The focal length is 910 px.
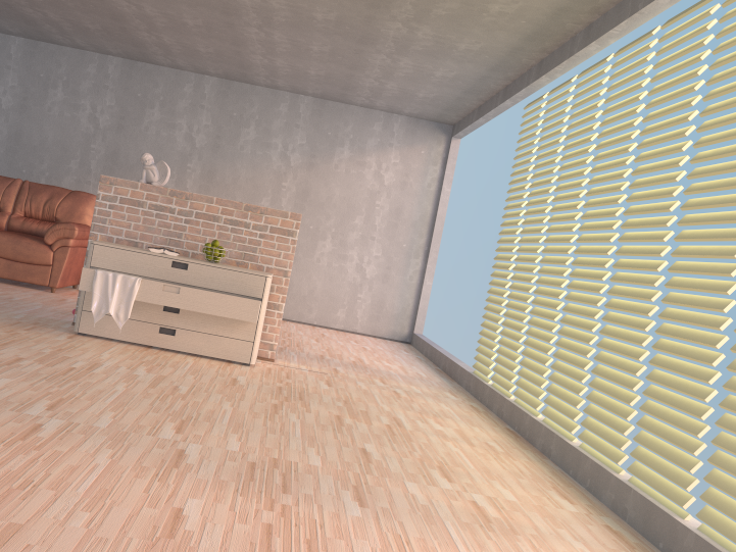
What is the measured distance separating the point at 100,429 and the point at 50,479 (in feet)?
2.42

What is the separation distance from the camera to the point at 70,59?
968cm

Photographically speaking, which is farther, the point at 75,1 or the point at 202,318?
the point at 75,1

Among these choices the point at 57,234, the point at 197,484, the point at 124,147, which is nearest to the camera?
the point at 197,484

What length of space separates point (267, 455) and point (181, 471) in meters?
0.54

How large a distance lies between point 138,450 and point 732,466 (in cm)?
202

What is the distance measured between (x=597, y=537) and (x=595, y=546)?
136mm

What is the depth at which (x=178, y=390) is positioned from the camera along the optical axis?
179 inches

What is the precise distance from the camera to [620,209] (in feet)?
14.7

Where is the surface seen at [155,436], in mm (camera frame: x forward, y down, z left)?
(3485, 622, 824)

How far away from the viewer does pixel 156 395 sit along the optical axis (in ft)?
14.1

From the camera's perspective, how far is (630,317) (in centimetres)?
410

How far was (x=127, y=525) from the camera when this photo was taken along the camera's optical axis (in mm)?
2415

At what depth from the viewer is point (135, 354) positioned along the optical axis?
214 inches

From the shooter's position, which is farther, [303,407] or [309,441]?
[303,407]

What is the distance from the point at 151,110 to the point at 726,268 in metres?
7.65

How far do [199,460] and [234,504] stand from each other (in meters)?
0.49

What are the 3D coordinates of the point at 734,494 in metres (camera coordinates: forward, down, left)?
(2.91, 0.70, -1.17)

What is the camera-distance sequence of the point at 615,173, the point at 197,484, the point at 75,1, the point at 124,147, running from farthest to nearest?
1. the point at 124,147
2. the point at 75,1
3. the point at 615,173
4. the point at 197,484

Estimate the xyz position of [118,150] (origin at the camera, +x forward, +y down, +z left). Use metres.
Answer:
(9.76, -1.36, 2.70)

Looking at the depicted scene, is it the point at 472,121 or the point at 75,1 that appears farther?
the point at 472,121

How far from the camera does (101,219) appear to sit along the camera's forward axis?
6195 millimetres

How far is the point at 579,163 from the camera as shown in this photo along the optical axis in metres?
5.22
